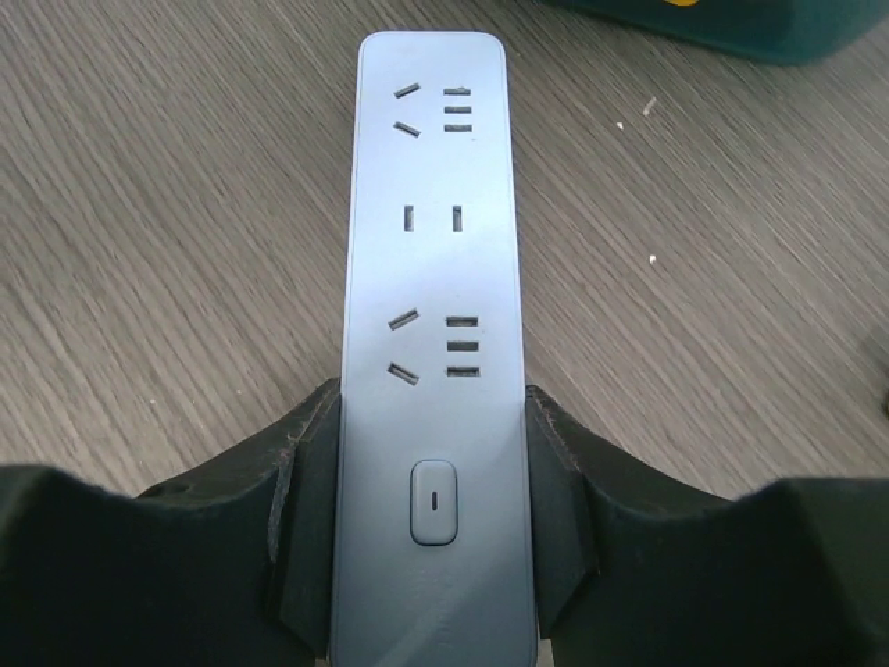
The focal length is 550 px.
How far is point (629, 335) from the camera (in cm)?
17.5
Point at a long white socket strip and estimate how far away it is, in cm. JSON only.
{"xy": [434, 587], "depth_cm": 11.4}
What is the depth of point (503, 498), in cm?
12.1
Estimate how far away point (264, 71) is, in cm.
18.4
